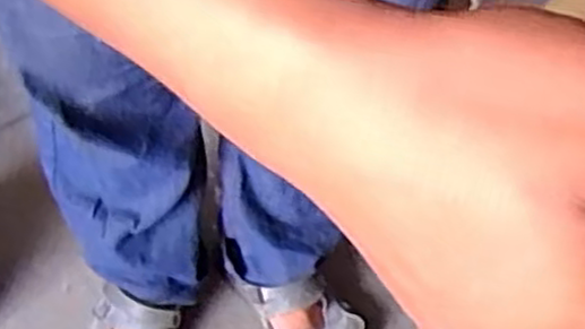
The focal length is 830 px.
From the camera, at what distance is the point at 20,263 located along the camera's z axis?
1056 mm

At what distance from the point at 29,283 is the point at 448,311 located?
3.008ft

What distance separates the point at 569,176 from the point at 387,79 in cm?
4.1

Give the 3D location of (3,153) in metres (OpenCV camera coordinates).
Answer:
(-0.405, -0.017, 1.135)

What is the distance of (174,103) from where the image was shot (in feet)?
2.53

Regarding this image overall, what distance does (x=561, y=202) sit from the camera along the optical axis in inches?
6.70

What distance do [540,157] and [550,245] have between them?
0.057ft

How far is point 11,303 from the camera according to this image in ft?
3.25

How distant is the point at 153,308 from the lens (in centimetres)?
91.1

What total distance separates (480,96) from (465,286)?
0.135ft

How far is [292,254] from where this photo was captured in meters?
0.89

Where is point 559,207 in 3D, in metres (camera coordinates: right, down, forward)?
(0.052, 0.009, 0.170)

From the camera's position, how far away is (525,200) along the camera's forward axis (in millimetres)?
171

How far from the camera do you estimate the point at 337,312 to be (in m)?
0.96

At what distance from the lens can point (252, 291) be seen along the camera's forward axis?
93.9 cm

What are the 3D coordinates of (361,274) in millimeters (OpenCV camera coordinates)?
(88, 143, 1083)

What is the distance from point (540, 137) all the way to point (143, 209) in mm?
693
